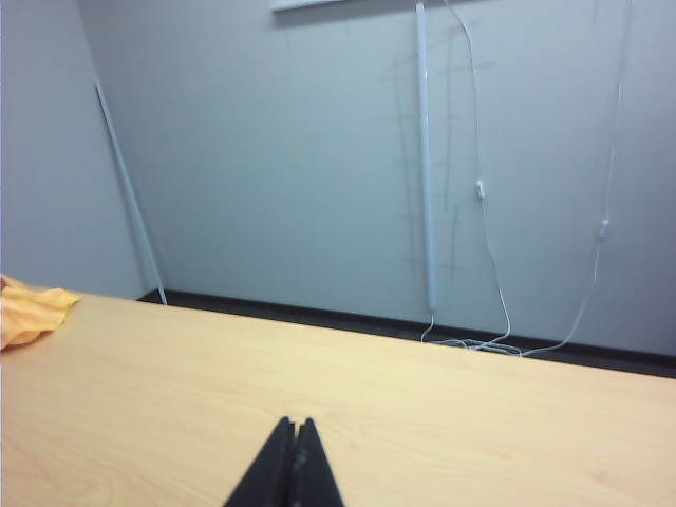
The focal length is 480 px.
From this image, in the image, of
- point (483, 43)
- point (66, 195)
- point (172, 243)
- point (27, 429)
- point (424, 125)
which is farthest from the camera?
point (172, 243)

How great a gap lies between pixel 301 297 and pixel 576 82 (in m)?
1.578

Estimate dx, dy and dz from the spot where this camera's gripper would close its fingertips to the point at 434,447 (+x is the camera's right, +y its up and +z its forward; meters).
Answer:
(0.112, -0.186, 0.455)

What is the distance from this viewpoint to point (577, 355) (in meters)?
2.001

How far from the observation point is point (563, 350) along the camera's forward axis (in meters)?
2.036

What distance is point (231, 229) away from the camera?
8.169 ft

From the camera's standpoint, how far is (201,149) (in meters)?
2.349

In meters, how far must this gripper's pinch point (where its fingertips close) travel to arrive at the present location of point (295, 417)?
0.560

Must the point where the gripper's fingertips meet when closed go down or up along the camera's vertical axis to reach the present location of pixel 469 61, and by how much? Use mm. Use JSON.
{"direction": "up", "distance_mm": 722}

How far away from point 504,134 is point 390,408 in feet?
4.764

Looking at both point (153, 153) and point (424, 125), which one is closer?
point (424, 125)

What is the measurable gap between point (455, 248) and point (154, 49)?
1.642m

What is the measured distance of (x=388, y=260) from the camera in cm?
222.9

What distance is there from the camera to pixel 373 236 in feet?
7.240

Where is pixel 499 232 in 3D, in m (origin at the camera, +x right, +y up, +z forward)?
(0.633, 0.078, 1.965)

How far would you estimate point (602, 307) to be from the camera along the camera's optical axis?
1.893 m

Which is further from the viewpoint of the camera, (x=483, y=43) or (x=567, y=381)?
(x=483, y=43)

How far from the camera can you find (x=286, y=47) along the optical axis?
6.501ft

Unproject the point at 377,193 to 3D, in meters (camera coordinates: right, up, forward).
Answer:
(0.148, 0.257, 2.114)

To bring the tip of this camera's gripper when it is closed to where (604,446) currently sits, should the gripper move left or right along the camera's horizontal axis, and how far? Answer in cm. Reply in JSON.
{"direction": "right", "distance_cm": 29.3}

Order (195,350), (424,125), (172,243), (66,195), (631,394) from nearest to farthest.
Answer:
(631,394)
(195,350)
(424,125)
(66,195)
(172,243)

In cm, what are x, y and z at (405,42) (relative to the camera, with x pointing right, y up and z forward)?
(22.7, 77.8, 179.3)

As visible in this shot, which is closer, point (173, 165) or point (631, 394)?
point (631, 394)

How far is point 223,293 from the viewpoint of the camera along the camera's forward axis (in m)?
2.743

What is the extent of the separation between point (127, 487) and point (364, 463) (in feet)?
0.886

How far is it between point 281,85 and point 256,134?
10.48 inches

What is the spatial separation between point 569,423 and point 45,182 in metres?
2.343
